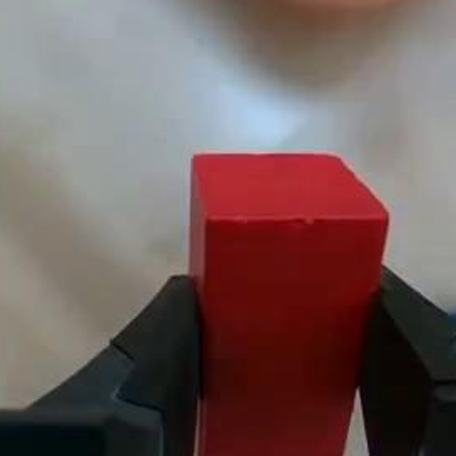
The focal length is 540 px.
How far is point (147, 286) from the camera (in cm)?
23.0
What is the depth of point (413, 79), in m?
0.220
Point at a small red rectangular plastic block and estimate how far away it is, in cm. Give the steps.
Location: (288, 219)
Edge pixels: (202, 321), (364, 321)
Size in the image = 364 - 202 = 162 px
Actual size: about 2.6 cm
Depth = focal length * actual size / size in the image = 540 * 2.6 / 162 = 8.7 cm
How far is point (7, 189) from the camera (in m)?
0.235
